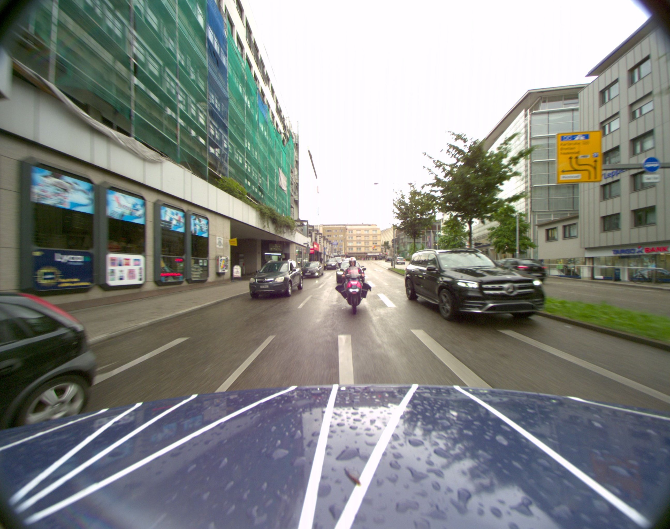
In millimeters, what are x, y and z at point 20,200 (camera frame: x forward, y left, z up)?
(6259, 8391, 1764)

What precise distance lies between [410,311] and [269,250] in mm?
24114

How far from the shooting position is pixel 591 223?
24.0 meters

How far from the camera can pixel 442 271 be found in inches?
257

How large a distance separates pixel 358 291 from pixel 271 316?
9.47ft

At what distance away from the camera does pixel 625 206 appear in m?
20.8

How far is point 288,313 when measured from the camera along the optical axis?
25.9 feet

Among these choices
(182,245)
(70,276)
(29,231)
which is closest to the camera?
(29,231)

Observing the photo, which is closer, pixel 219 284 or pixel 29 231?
pixel 29 231

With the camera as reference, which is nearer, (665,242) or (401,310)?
(401,310)

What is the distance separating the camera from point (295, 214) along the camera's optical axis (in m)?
46.5

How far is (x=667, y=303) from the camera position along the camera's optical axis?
856 centimetres

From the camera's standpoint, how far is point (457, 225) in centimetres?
1167

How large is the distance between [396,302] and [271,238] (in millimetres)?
21593

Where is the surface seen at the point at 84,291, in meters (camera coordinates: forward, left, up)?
(7.65, 8.18, -0.78)

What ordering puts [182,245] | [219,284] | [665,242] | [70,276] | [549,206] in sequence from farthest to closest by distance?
[549,206] > [665,242] > [219,284] > [182,245] > [70,276]

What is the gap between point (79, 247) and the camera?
764 centimetres

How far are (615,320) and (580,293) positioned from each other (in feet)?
25.6

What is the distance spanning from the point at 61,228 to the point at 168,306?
3.82m

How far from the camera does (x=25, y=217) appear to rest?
249 inches

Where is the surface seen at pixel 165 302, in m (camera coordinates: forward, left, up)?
(9.91, 7.20, -1.47)

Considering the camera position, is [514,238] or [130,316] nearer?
[130,316]

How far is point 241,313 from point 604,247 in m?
33.7
